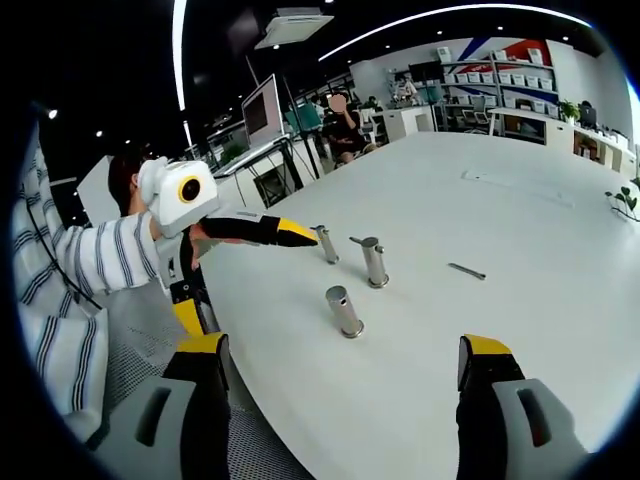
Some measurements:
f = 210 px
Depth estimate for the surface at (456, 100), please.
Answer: The estimated depth of the surface at (456, 100) from the camera is 138.7 inches.
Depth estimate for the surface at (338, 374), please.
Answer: The estimated depth of the surface at (338, 374) from the camera is 7.1 inches.
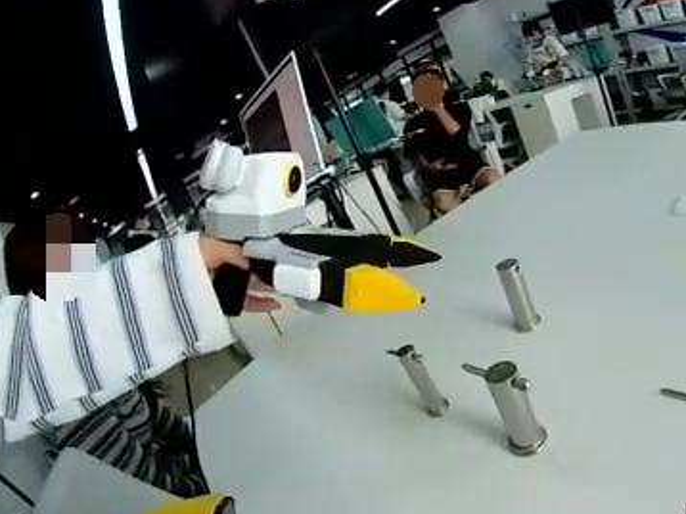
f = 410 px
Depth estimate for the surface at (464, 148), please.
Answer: The estimated depth of the surface at (464, 148) from the camera is 87.2 inches.
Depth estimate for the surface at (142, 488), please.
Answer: The estimated depth of the surface at (142, 488) from the camera is 11.7 inches.
